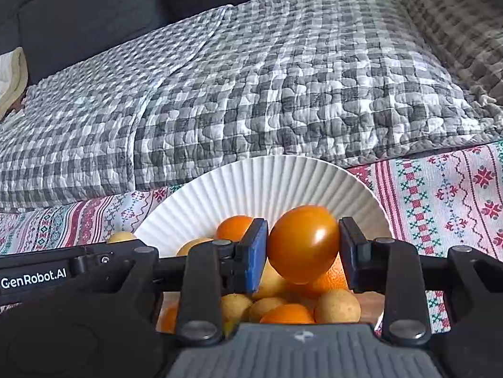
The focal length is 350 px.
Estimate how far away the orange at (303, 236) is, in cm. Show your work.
Physical size ≈ 3.2 cm
Endpoints: (303, 205), (303, 285)
Size in the image = 285 - 205 = 80 px
Depth = focal length · physical size / size in the image = 350 · 3.2 / 80 = 14.0 cm
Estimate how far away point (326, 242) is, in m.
0.129
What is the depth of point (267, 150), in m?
0.335
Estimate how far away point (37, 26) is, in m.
0.835
